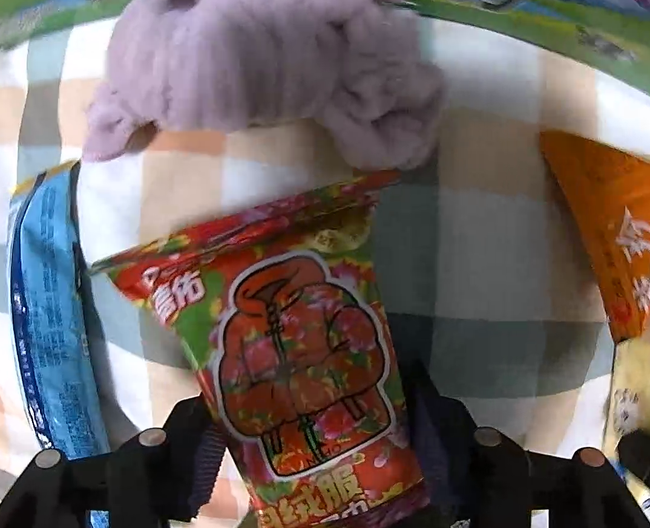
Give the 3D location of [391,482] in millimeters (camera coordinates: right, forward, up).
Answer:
(19, 91, -62)

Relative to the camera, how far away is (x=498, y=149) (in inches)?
3.99

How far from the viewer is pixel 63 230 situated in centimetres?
10.3

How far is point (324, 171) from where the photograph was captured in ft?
0.337

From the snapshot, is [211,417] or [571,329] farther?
[571,329]

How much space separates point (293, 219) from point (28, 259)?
95 mm

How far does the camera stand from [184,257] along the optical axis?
8.8 centimetres

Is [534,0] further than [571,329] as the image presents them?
No

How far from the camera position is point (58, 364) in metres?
0.101

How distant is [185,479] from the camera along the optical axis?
0.066 meters

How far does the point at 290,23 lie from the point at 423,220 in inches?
2.54

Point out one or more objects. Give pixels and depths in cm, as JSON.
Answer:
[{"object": "blue packet", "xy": [49, 316], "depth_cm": 10.1}, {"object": "checked cloth", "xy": [484, 248], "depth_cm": 10.5}, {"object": "purple fluffy cloth", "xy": [265, 61], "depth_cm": 7.2}]

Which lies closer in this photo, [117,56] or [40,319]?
[117,56]

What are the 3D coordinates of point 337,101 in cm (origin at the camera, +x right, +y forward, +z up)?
(0.3, 8.2, 3.9)

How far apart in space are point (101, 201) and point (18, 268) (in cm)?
4.2

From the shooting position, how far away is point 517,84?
9.8cm

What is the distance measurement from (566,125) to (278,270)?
0.105 meters

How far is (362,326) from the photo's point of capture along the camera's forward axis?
0.310ft
